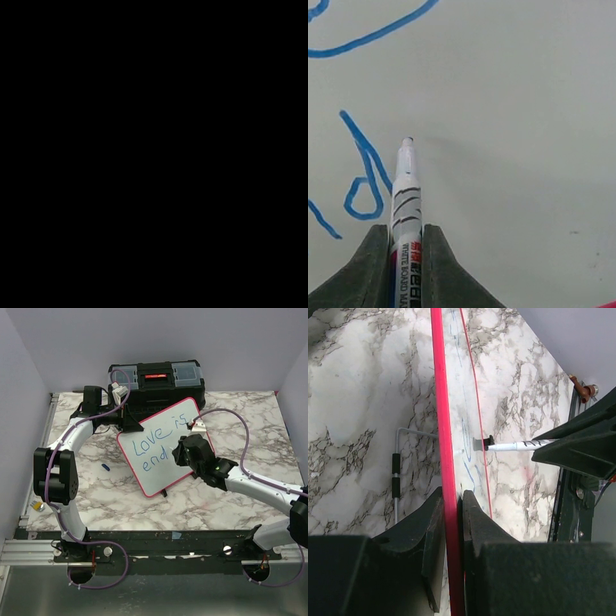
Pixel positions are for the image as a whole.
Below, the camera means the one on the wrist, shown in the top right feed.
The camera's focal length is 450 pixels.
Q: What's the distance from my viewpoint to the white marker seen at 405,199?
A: 146 millimeters
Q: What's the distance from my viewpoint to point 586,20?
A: 183 millimeters
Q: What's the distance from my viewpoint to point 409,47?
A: 182 millimeters
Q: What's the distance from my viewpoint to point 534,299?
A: 242 millimeters
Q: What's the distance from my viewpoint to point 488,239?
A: 224 millimeters
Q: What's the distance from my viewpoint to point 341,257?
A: 224 millimeters
